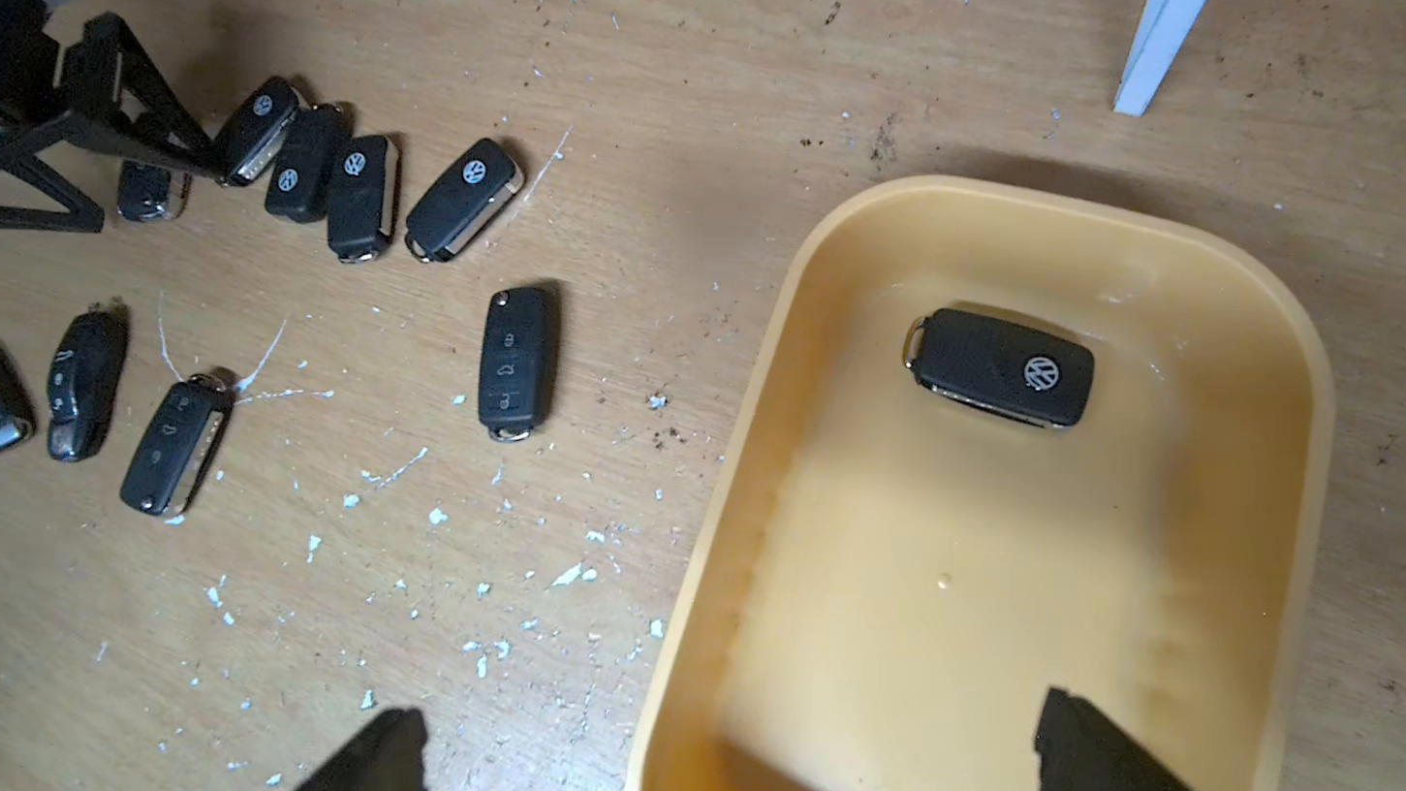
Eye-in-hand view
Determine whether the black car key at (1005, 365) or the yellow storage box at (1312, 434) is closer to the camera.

the yellow storage box

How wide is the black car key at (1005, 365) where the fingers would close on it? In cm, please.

3.6 centimeters

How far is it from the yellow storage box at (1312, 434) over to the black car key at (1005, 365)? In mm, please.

91 millimeters

